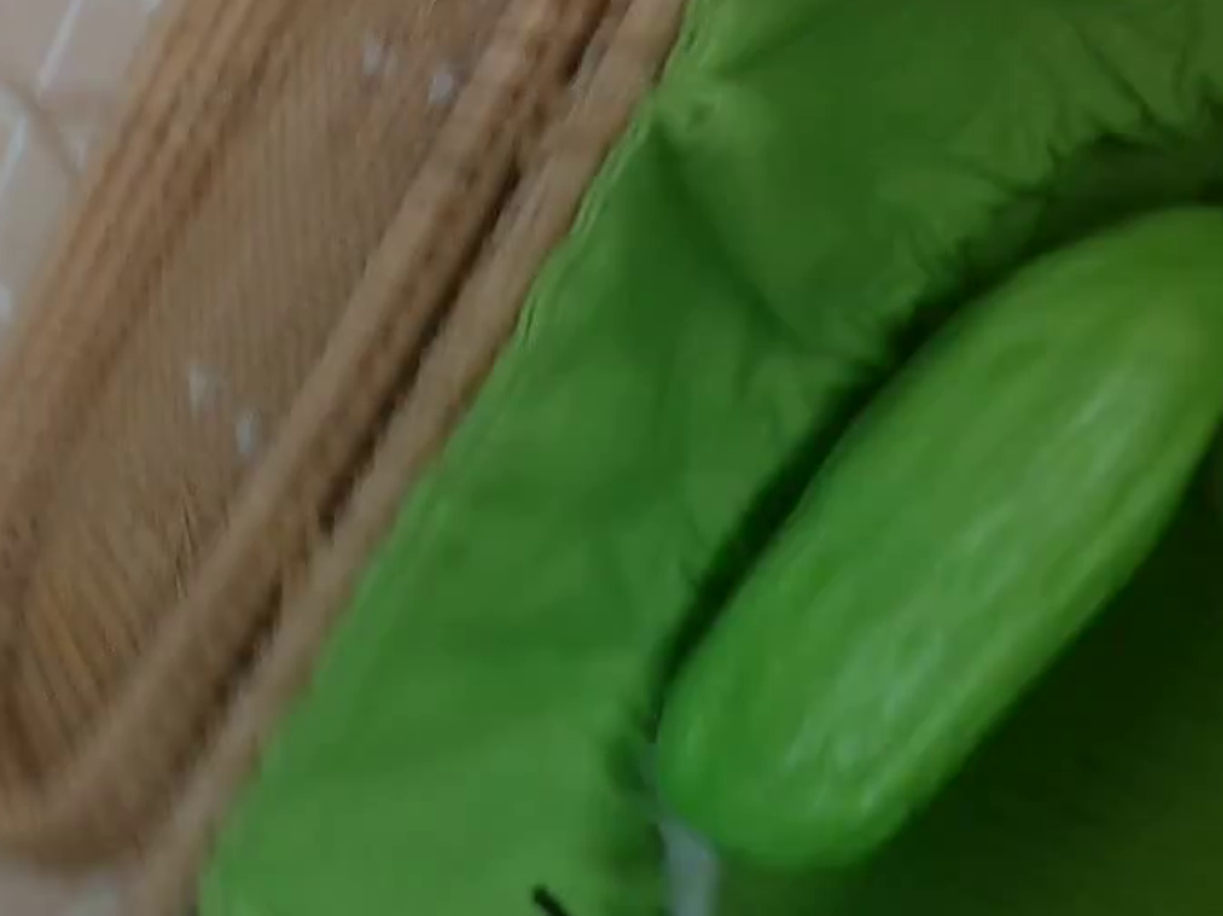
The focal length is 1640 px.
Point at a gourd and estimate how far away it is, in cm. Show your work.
Pixel: (954, 540)
Edges: (856, 420), (1084, 626)
Size in pixels = sqrt((1084 - 856)**2 + (626 - 420)**2) = 307 px
True size ~ 4.3 cm
Distance = focal length * true size / size in pixels = 1640 * 4.3 / 307 = 23.0 cm
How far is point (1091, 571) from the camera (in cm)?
22.3
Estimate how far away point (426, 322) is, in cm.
22.2
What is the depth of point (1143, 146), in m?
0.23
